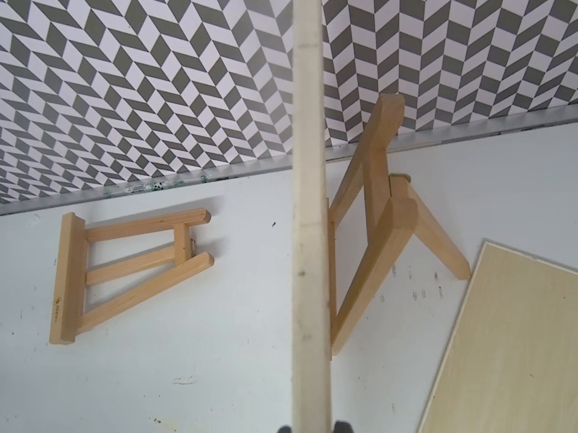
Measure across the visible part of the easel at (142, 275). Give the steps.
Actual size ≈ 21.6 cm
Endpoints: (55, 278), (195, 274)
Size in pixels = √((195 - 55)² + (278 - 274)²) = 140 px
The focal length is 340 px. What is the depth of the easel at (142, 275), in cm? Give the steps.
Depth = focal length × actual size / size in pixels = 340 × 21.6 / 140 = 52.5 cm
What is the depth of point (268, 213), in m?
0.510
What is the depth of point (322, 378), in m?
0.074
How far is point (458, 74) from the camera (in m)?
0.404
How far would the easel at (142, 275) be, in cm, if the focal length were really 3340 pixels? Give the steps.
Depth = focal length × actual size / size in pixels = 3340 × 21.6 / 140 = 515.3 cm
